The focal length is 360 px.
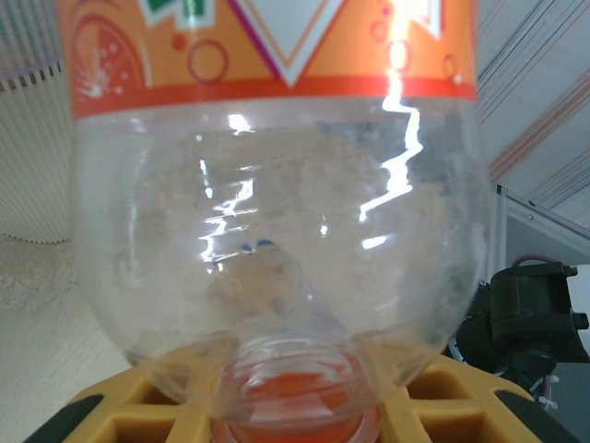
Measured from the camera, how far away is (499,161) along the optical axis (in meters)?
0.580

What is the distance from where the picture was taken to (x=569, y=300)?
0.970ft

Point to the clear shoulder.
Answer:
(276, 231)

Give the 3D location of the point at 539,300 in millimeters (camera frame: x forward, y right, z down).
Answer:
(308, 215, 70)

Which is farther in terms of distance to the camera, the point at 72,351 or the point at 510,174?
the point at 510,174

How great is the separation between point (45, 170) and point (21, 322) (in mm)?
148

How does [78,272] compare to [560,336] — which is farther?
[78,272]

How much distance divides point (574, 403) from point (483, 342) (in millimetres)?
182

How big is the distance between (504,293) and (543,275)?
0.117ft

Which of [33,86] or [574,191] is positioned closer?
[33,86]

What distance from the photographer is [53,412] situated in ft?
0.959

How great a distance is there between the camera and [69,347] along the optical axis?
12.59 inches

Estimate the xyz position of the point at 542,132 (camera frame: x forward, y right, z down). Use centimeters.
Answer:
(52.1, 36.8, -12.7)

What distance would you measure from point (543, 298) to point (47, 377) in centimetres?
43.2

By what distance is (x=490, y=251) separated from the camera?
519 millimetres

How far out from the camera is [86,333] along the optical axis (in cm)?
32.9

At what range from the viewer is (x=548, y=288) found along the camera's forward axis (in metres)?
0.311

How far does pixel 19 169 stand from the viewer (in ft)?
0.863
